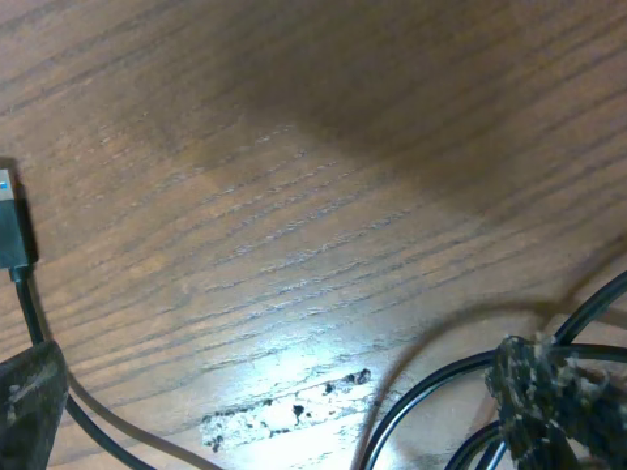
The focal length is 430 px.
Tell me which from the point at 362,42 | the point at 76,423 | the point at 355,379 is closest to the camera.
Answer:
the point at 362,42

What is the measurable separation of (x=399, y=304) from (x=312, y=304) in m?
0.031

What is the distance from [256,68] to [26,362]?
0.376 ft

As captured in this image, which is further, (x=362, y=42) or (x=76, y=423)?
(x=76, y=423)

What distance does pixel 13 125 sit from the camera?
0.161 meters

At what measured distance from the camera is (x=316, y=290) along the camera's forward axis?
0.520ft

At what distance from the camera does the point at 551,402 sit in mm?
80

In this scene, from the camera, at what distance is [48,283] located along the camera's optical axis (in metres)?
0.172

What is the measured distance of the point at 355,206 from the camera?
152mm

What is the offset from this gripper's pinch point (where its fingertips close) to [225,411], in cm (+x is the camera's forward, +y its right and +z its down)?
(7.7, -2.7, 3.9)

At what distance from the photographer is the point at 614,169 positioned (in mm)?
141

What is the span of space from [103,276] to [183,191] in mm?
51

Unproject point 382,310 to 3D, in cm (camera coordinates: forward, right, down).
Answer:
(15.7, 2.4, 2.7)

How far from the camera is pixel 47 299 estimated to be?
0.174 m

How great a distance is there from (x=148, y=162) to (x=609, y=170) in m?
0.157

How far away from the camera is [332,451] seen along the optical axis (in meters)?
0.169

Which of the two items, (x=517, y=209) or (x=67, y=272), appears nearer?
(x=517, y=209)

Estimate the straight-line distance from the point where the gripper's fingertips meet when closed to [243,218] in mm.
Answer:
77

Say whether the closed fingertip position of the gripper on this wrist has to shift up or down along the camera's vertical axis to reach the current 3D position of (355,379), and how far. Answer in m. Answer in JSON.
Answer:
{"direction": "down", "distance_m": 0.020}

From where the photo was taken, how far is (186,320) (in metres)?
0.167

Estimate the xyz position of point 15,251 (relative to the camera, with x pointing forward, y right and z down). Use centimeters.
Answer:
(16.6, -12.5, 0.7)

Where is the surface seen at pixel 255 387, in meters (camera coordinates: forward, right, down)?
(0.168, -0.023, 0.061)

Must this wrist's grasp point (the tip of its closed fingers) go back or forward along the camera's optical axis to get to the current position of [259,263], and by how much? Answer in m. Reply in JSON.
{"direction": "forward", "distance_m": 0.065}

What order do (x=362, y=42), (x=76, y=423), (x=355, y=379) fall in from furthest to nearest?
(x=76, y=423) > (x=355, y=379) > (x=362, y=42)

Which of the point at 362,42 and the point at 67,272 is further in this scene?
the point at 67,272

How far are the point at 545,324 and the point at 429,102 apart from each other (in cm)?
8.5

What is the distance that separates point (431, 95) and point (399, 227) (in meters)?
0.045
